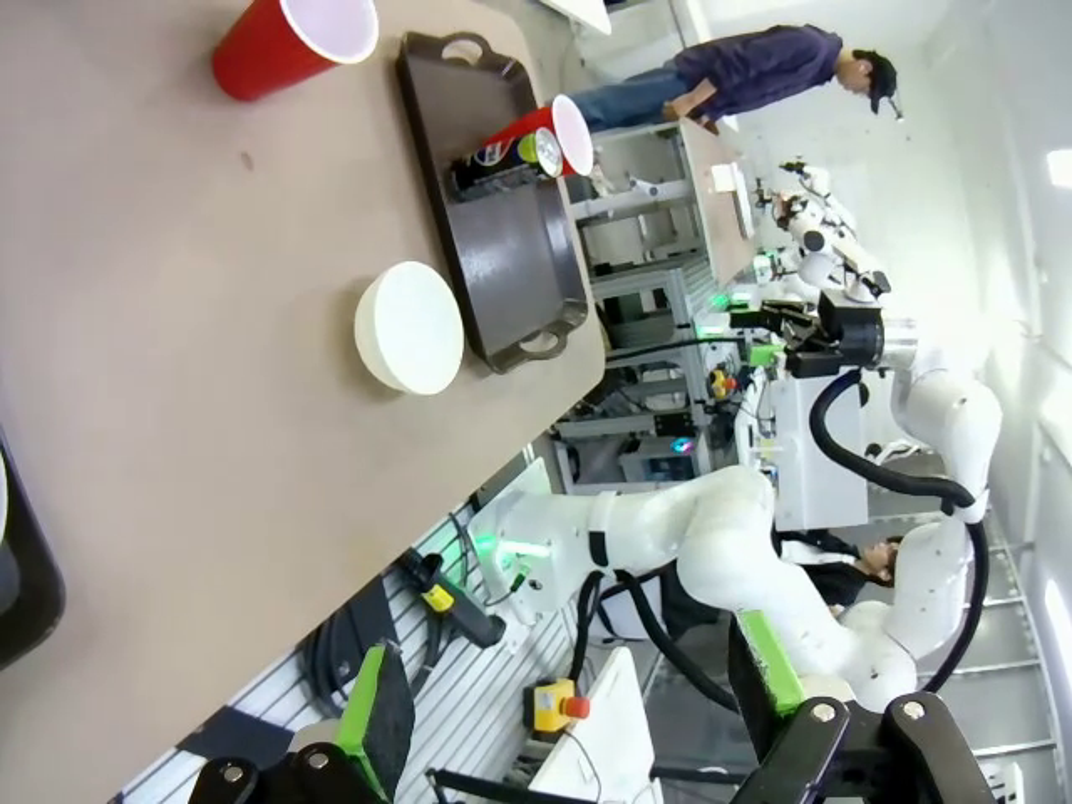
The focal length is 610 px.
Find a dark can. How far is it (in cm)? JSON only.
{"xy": [505, 166], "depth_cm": 61.4}
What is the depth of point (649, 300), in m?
2.759
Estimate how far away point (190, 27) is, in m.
0.368
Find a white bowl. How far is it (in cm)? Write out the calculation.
Location: (407, 322)
Opposite edges: (382, 276), (440, 391)
Size in the image = sqrt((440 - 382)**2 + (391 - 276)**2) = 129 px
Physical size ~ 12.0 cm
Distance = focal length * physical size / size in the image = 610 * 12.0 / 129 = 56.7 cm
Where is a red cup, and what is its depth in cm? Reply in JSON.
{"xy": [280, 42], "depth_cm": 35.0}
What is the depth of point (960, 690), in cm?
239.7
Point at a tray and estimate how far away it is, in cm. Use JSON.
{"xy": [508, 243], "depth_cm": 76.1}
